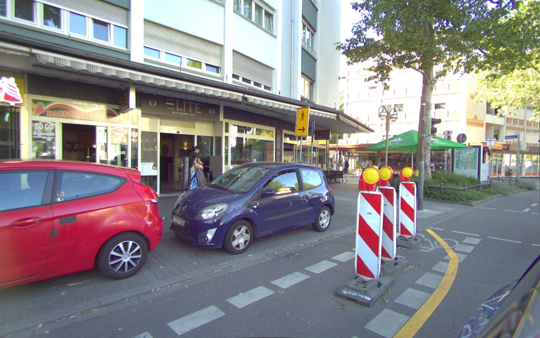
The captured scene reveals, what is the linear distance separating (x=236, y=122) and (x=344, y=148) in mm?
24808

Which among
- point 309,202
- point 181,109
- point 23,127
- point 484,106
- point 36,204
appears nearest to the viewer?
point 36,204

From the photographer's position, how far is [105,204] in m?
3.43

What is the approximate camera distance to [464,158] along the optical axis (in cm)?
1582

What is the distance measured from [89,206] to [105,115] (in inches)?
244

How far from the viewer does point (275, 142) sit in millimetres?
14009

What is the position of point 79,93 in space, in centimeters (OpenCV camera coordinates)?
(-533, -197, 797)

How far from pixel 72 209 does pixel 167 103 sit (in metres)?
7.07

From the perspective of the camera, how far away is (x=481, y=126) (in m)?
30.6

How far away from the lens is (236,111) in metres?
11.8

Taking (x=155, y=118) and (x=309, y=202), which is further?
(x=155, y=118)

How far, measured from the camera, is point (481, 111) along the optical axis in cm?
3051

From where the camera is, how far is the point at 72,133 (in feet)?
42.0

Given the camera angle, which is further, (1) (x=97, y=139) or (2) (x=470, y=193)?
(2) (x=470, y=193)

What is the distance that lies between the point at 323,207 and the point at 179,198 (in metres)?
3.07

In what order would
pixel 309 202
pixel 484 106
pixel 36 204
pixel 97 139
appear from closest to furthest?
pixel 36 204 → pixel 309 202 → pixel 97 139 → pixel 484 106

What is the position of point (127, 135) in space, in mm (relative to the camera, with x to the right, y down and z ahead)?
(-4406, -905, 8834)

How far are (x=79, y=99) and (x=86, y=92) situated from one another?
0.28 m

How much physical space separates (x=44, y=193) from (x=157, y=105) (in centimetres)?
688

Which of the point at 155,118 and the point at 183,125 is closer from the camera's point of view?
the point at 155,118

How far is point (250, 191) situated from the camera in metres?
4.89

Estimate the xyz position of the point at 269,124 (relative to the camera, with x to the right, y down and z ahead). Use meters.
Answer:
(0.15, -1.93, 13.61)

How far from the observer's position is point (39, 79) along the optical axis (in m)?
7.38
